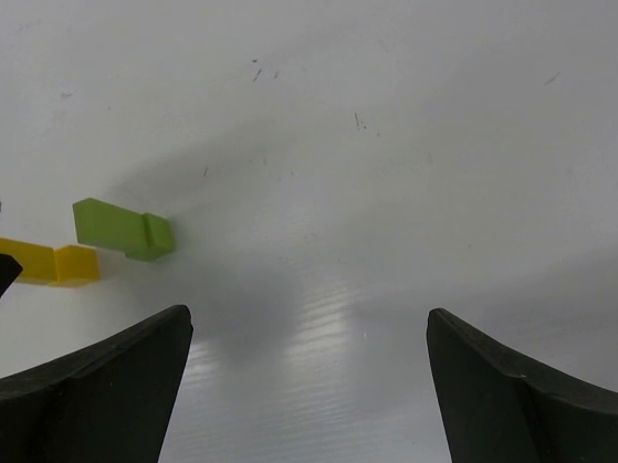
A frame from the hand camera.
A puck slides from the light green block located at (160, 238) horizontally toward the right border of the image. Will it go over the image's central vertical line? Answer in JSON.
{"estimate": "yes"}

Counting pixel columns from the left edge, does the light green block located at (160, 238) come before the middle column? Answer in JSON.
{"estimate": "yes"}

